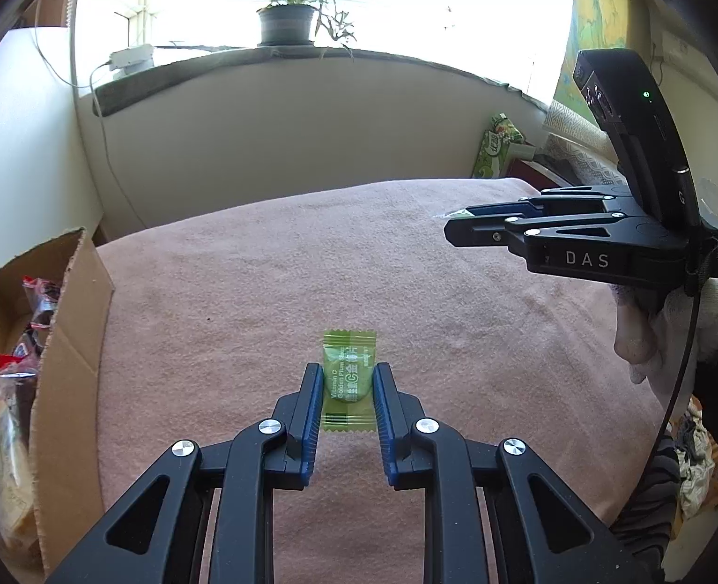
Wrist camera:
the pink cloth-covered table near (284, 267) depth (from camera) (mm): 220
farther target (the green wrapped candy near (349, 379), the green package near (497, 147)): green package
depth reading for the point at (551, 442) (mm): 133
